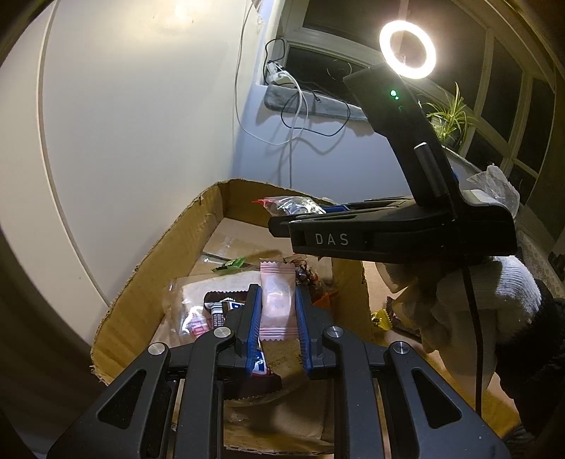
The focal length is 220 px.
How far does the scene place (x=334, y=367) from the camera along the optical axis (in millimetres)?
65

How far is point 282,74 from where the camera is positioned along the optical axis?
22.97 inches

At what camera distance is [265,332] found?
105mm

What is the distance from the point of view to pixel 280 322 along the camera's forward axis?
0.107 metres

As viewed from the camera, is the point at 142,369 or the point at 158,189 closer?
the point at 142,369

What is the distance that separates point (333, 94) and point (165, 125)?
1.341 m

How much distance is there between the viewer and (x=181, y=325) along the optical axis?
132 mm

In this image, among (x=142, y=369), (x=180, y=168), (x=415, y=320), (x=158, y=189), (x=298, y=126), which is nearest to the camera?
(x=142, y=369)

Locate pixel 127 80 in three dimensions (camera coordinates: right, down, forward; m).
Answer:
(-0.105, -0.107, 0.094)

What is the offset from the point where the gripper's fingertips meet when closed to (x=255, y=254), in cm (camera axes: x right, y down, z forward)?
(-2.6, -1.2, 11.7)

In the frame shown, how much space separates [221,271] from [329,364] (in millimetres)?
140

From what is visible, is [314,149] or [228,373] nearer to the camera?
[228,373]

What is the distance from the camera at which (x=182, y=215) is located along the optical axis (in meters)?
0.191

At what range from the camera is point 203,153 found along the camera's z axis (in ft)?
1.042

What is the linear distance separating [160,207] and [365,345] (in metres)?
0.228

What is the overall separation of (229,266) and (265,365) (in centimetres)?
11.3

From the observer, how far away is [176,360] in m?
0.065

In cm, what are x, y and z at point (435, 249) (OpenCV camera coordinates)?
(6.5, 0.6, 7.3)

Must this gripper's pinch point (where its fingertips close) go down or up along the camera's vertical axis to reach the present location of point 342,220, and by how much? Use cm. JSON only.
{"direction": "up", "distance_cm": 4.1}

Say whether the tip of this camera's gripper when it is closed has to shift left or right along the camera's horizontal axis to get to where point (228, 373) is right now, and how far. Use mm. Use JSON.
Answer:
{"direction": "left", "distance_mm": 18}

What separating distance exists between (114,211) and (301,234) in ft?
0.452

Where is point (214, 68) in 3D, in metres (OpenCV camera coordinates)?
(-0.093, -0.242, 0.238)

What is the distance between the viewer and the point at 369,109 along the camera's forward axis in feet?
0.282

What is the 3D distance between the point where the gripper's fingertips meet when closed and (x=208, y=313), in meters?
0.056

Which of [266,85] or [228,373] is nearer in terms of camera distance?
[228,373]

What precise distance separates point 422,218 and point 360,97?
0.065 metres

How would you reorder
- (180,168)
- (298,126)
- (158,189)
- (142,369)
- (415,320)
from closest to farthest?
(142,369) < (415,320) < (158,189) < (180,168) < (298,126)
